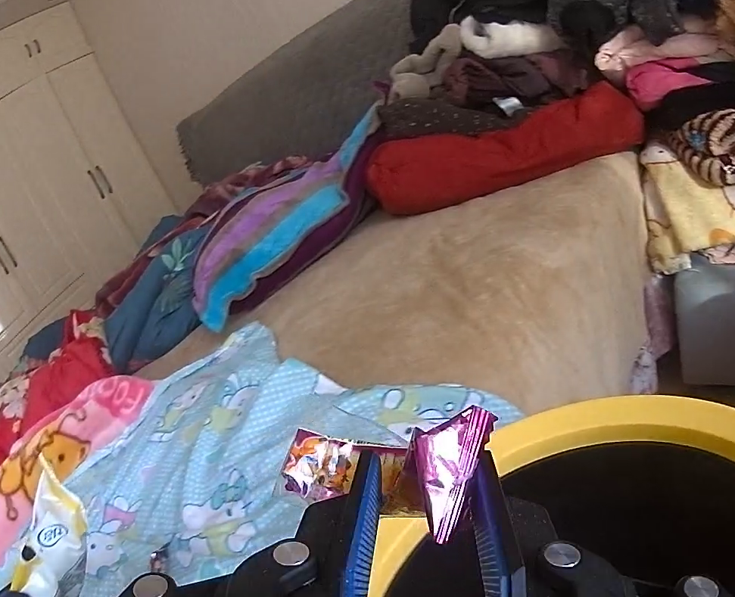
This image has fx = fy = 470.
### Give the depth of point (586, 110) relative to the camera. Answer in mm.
671 millimetres

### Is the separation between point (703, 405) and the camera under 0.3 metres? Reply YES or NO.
YES

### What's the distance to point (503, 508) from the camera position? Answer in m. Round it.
0.09 metres

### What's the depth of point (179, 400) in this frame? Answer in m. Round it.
0.61 metres

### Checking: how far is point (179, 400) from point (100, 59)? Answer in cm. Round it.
318 centimetres

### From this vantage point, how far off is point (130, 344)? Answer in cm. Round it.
91 centimetres

